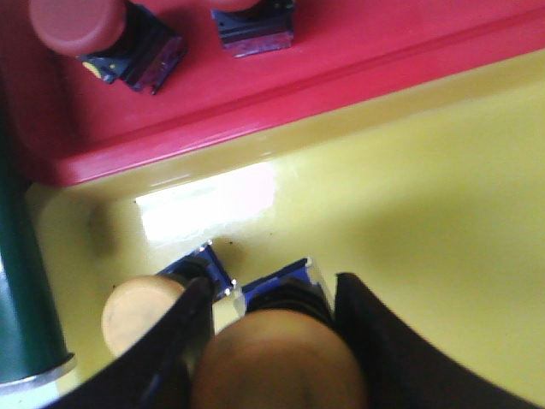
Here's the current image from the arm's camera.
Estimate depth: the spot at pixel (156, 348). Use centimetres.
8.0
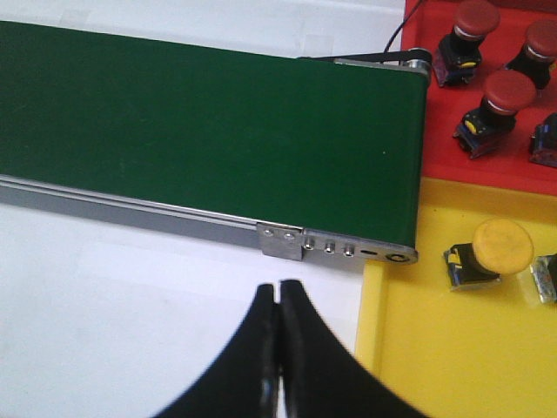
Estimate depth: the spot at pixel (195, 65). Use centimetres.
36.2
